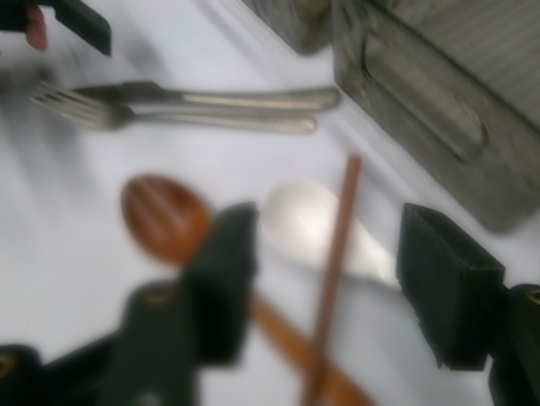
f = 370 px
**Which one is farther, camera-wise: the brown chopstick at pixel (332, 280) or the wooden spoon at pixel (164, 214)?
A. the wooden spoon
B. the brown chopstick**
A

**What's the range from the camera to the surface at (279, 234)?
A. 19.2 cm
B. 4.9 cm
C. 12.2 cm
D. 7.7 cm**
A

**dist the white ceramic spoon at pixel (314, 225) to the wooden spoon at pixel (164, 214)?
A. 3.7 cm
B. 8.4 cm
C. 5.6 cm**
B

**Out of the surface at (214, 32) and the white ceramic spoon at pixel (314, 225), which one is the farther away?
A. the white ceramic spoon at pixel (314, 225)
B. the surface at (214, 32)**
B

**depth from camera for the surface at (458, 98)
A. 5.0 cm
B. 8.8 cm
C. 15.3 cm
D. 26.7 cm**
C

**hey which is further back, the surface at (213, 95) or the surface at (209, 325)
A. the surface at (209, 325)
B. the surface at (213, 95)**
B

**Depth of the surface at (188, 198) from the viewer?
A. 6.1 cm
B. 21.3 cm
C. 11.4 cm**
B

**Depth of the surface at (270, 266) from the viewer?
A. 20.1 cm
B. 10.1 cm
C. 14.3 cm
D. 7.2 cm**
A

